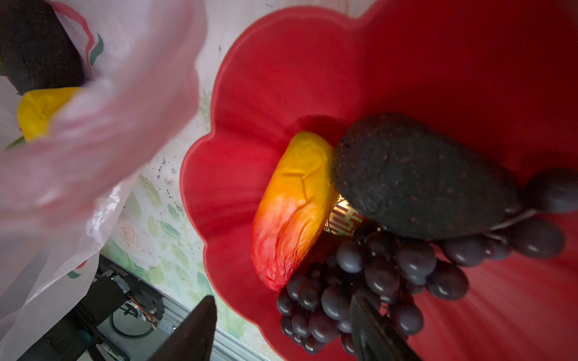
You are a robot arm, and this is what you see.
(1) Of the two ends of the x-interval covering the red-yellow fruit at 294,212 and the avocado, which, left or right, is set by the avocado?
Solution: right
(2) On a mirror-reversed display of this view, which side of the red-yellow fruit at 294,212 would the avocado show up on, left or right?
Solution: left
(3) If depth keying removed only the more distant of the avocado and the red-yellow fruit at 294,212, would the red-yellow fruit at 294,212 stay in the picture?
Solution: no
